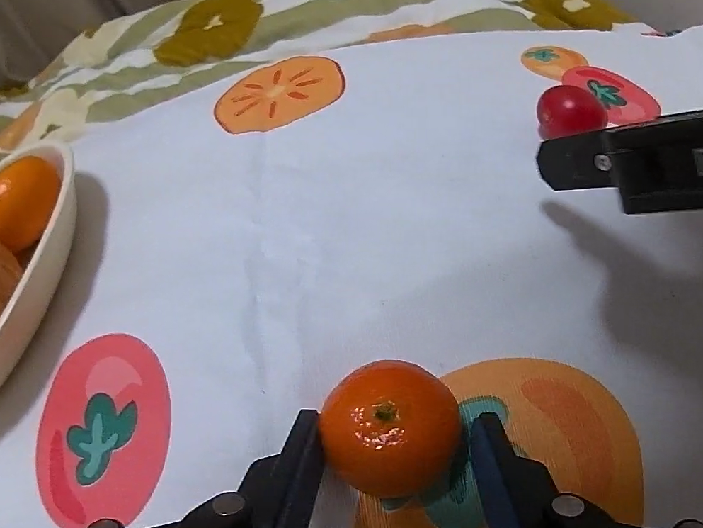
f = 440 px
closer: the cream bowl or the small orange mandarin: The small orange mandarin.
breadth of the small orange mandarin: 36 millimetres.
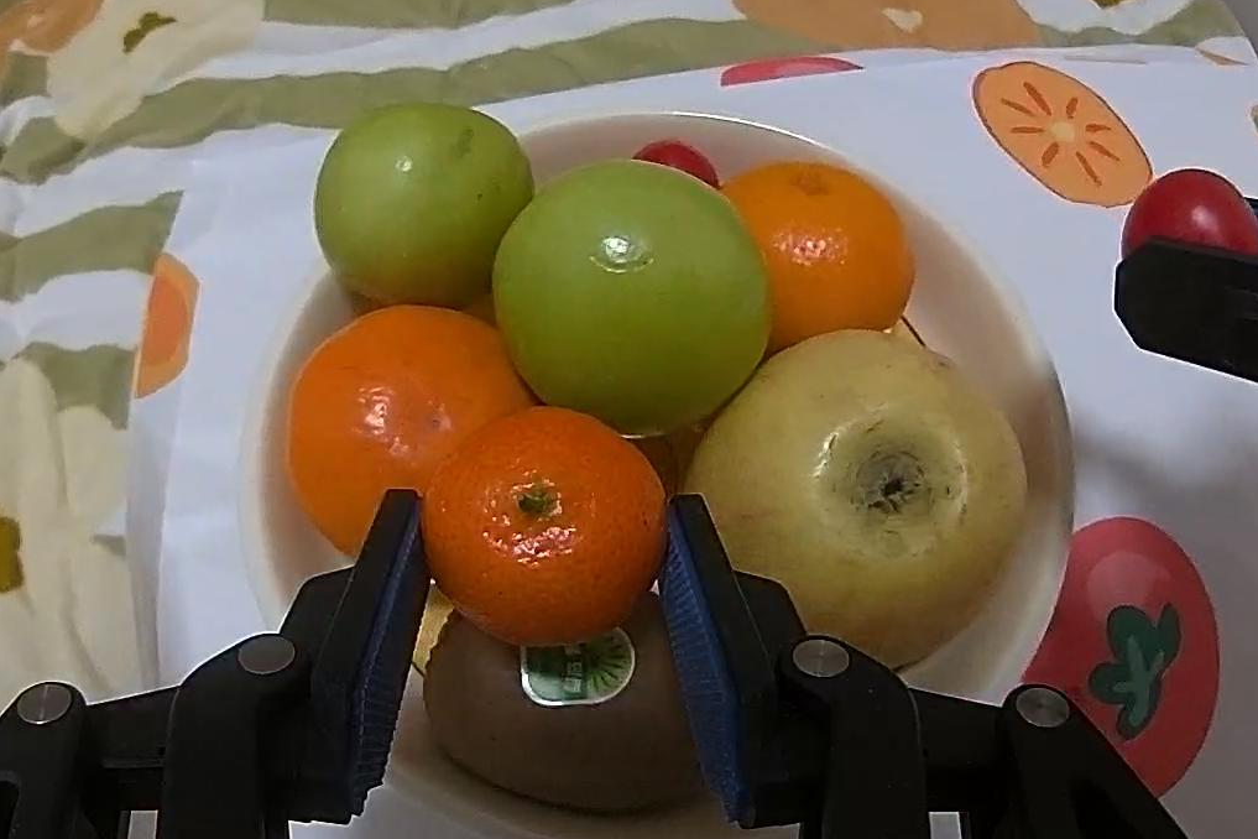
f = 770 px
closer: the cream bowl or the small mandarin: The small mandarin.
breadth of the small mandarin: 35 millimetres.
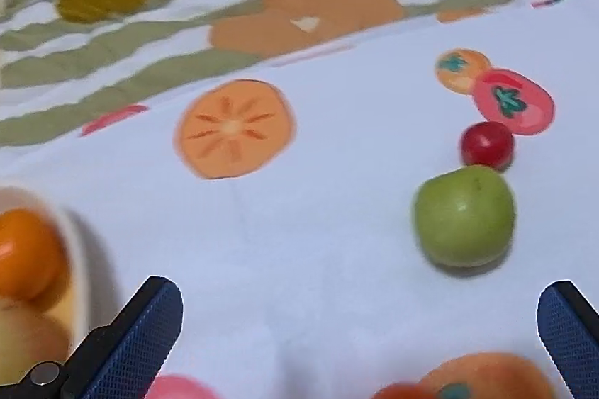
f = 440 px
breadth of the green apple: 52 millimetres.
